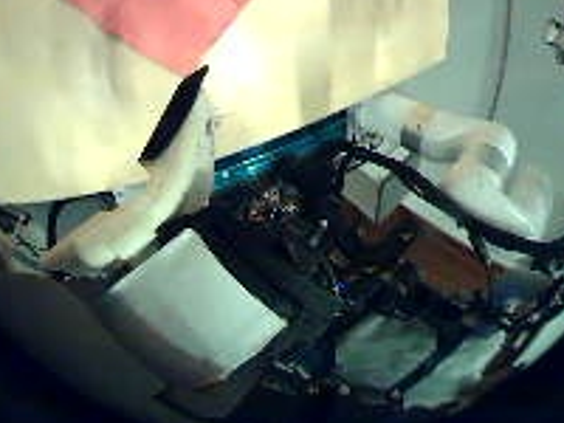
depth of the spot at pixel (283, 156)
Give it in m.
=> 0.417 meters.
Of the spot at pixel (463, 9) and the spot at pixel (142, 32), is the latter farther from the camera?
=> No.
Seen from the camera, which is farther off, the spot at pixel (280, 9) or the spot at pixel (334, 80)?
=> The spot at pixel (334, 80).
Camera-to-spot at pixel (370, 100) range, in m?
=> 0.376 meters.
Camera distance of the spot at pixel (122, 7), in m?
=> 0.103 meters.
